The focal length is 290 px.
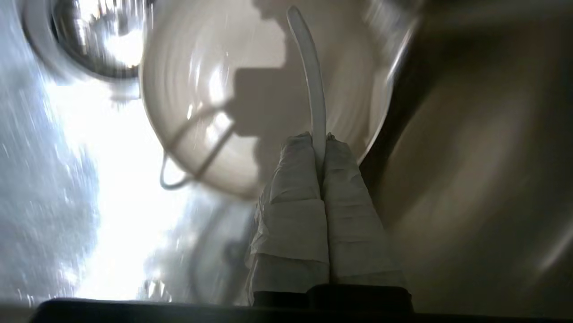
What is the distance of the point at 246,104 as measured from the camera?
0.252 metres

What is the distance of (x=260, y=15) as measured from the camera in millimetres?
234

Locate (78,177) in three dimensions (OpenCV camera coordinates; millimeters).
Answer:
(-184, 14, 252)

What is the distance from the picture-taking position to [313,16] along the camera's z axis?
0.782 feet

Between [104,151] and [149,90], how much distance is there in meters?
0.073

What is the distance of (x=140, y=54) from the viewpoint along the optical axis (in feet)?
0.754

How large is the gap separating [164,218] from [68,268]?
98 millimetres

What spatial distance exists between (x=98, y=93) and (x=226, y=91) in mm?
106

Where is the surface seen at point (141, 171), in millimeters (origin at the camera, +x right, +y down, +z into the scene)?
(-133, 8, 261)

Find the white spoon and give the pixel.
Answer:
(315,81)

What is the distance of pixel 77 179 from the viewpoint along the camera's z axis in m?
0.252

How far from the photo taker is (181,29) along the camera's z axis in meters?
0.225

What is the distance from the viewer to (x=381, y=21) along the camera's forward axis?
0.248 m

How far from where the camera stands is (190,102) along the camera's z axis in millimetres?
244

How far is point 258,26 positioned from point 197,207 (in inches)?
6.77
